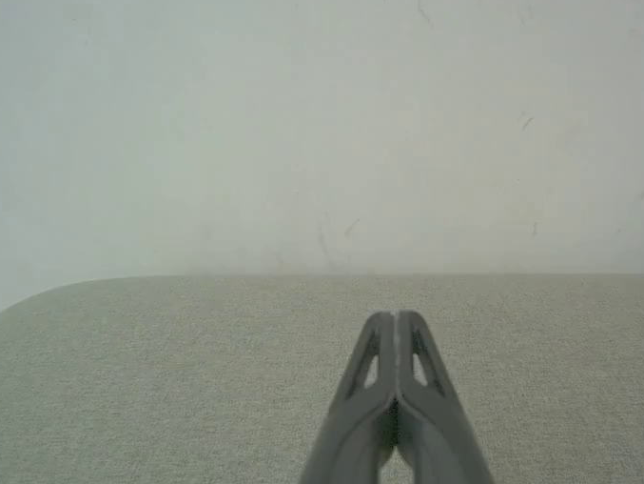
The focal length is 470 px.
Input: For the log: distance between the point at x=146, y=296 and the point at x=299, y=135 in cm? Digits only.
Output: 23.5
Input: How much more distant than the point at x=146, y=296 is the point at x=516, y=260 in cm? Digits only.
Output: 13.6
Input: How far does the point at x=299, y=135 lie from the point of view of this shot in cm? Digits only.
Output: 55.1
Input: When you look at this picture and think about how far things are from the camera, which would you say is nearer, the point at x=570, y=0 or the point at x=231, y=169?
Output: point at x=570, y=0
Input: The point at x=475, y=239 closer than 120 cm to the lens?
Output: yes
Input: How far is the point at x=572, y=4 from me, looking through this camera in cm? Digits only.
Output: 44.5
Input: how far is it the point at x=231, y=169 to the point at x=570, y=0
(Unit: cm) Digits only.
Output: 41.1
